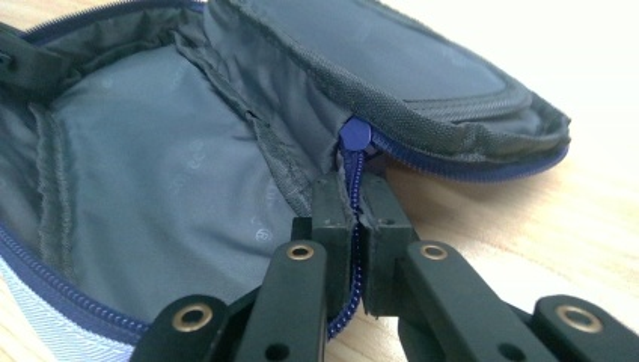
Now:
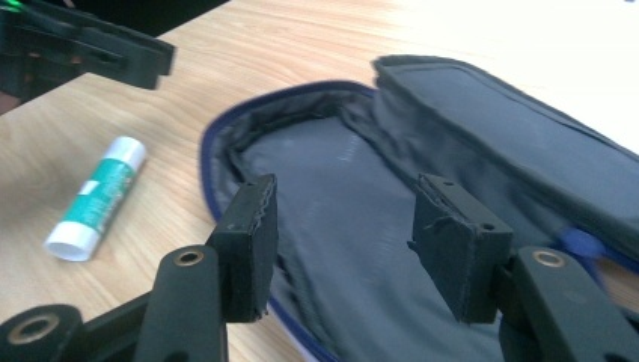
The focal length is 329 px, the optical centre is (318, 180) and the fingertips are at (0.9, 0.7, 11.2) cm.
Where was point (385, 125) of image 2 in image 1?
[215, 44]
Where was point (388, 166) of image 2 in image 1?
[214, 91]
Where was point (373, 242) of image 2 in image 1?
[171, 174]
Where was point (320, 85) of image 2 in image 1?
[136, 3]
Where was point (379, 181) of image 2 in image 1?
[202, 110]
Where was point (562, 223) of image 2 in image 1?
[344, 116]
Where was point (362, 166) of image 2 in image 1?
[186, 96]
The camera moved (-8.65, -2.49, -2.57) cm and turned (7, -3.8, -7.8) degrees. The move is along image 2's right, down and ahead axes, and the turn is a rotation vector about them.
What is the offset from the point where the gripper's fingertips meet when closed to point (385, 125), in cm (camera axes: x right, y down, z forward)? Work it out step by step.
Match in image 1: (215, 44)
Lens distortion: small
Without the rotation = (215, 44) rotated by (-7, 3.8, 7.8) degrees = (258, 80)
Disparity in x = 258 - 385 = -127 px
Pixels from centre = 258 - 318 = -60 px
Depth = (focal length × move right - pixels from centre × move ahead) / disparity = (329 × (-8.65) - (-60) × (-2.57)) / (-127) = (-2845.85 - 154.2) / (-127) = -3000.05 / (-127) = 23.6 cm
Right of the camera = (x - centre x) × depth / focal length = (385 - 318) × 23.6 / 329 = 4.8 cm
Down from the camera = (y - centre y) × depth / focal length = (125 - 180) × 23.6 / 329 = -3.9 cm
Offset = (right, down, depth) - fingertips = (4.8, -3.9, 23.6) - (0.9, 0.7, 11.2) = (3.9, -4.6, 12.4) cm
Between the fingers? no
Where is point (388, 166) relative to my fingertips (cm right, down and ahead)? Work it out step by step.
Match in image 1: (214, 91)
Lens distortion: small
Without the rotation = (214, 91) rotated by (-7, 3.8, 7.8) degrees = (250, 123)
Disparity in x = 250 - 388 = -138 px
Pixels from centre = 250 - 318 = -68 px
Depth = (focal length × move right - pixels from centre × move ahead) / disparity = (329 × (-8.65) - (-68) × (-2.57)) / (-138) = (-2845.85 - 174.76) / (-138) = -3020.61 / (-138) = 21.9 cm
Right of the camera = (x - centre x) × depth / focal length = (388 - 318) × 21.9 / 329 = 4.7 cm
Down from the camera = (y - centre y) × depth / focal length = (166 - 180) × 21.9 / 329 = -0.9 cm
Offset = (right, down, depth) - fingertips = (4.7, -0.9, 21.9) - (0.9, 0.7, 11.2) = (3.8, -1.6, 10.7) cm
Between the fingers? no
